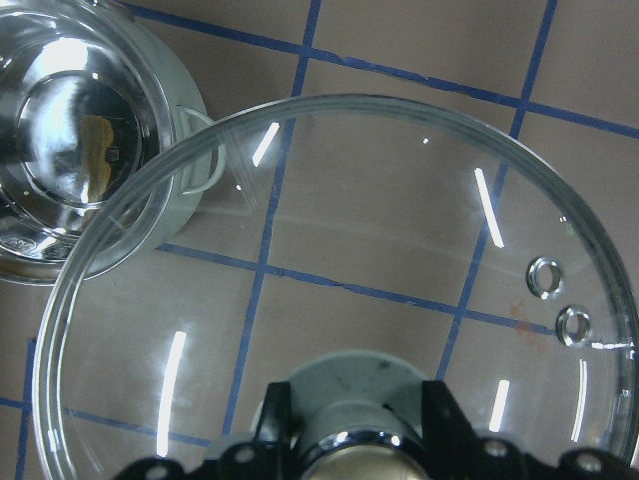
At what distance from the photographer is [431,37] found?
473 mm

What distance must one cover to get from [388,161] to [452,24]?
0.537 feet

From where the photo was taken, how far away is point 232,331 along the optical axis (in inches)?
21.45

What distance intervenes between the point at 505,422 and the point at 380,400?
401mm

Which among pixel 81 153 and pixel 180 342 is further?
pixel 180 342

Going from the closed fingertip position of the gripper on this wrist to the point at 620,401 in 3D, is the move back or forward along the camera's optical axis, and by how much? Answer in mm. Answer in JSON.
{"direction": "forward", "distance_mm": 38}

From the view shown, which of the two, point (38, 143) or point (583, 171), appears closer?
point (38, 143)

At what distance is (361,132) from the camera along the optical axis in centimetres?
42.5

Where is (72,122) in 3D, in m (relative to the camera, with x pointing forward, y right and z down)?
(0.458, -0.252, -0.114)

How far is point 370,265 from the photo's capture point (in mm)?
528

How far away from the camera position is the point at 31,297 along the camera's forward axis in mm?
538

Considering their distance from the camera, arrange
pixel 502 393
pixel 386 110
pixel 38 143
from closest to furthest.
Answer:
1. pixel 386 110
2. pixel 38 143
3. pixel 502 393

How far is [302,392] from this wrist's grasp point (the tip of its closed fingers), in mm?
26

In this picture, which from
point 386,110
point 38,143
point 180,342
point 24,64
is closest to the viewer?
point 386,110

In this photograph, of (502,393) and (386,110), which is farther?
(502,393)

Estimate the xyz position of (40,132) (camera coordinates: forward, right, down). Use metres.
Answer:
(0.459, -0.285, -0.104)

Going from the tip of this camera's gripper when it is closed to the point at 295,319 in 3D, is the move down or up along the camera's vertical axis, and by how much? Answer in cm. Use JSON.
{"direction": "down", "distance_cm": 3.7}

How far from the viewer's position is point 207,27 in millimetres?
471

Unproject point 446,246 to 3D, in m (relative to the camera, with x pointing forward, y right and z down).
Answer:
(0.517, 0.136, 0.011)

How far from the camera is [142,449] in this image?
19.02 inches

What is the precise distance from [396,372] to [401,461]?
0.101 feet

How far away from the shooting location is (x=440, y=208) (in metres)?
0.468

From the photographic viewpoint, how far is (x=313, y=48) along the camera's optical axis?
476 mm

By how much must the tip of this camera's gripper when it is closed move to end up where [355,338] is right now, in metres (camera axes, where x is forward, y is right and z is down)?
(0.387, 0.025, 0.060)

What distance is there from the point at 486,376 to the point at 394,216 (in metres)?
0.209

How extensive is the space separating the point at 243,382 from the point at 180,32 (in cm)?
39.8

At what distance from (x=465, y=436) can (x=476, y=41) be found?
45.2cm
